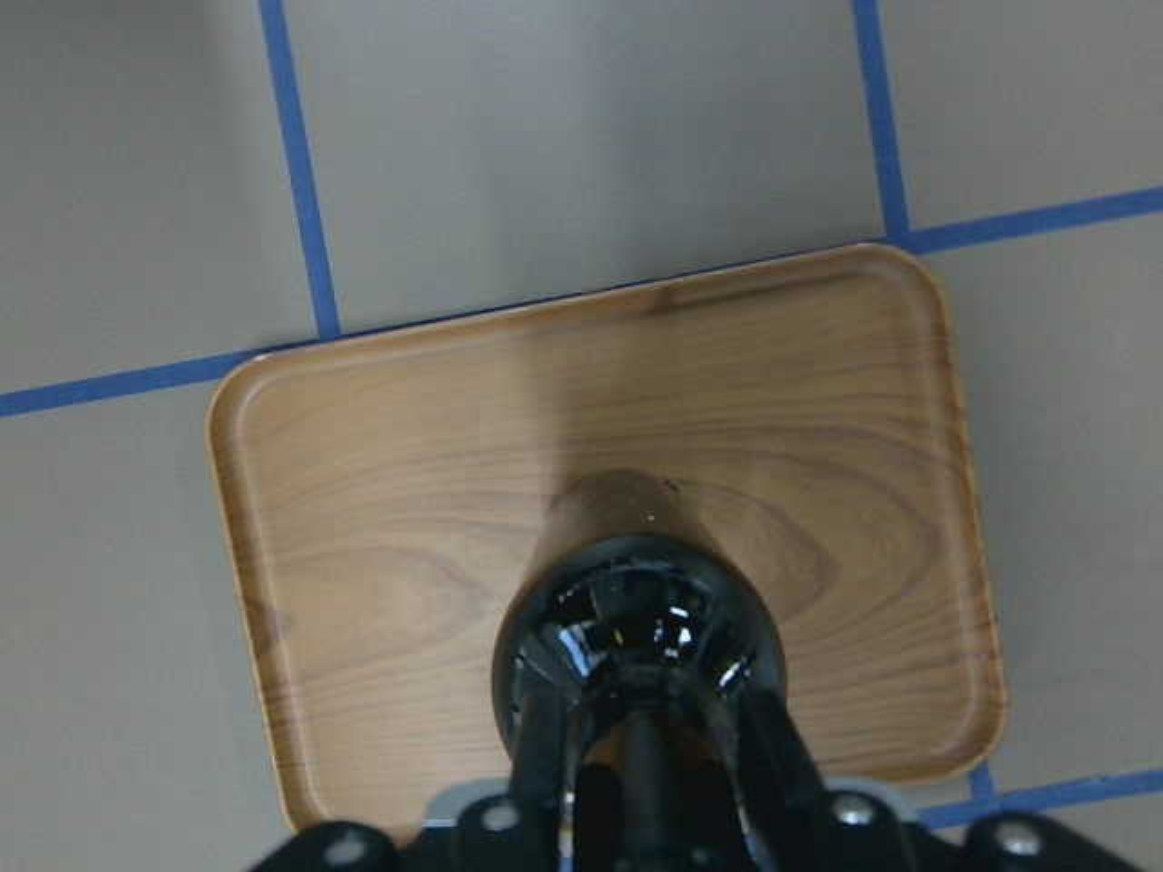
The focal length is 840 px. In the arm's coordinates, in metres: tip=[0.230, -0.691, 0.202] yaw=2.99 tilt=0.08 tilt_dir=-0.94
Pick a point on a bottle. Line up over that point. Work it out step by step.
Bottle: at (636, 636)
Spot straight below the gripper: (642, 549)
Error right in the image ≈ -0.003 m
Error up in the image ≈ 0.017 m (measured parallel to the ground, though from here the point appears below the landing spot)
Image right, in the arm's axes = (cos(yaw), sin(yaw)) = (cos(2.99), sin(2.99)) = (-0.989, 0.151)
Image up, in the arm's axes = (-sin(yaw), cos(yaw)) = (-0.151, -0.989)
Move = error right · image right + error up · image up = -0.003 · (-0.989, 0.151) + 0.017 · (-0.151, -0.989) = (0.000, -0.017) m
New position = tip + move = (0.230, -0.691) + (0.000, -0.017) = (0.230, -0.708) m
Distance to move = √(0.000² + (-0.017)²) = 0.017 m
Lined up before the move (within 0.02 m)? 0.017 < 0.02, so yes
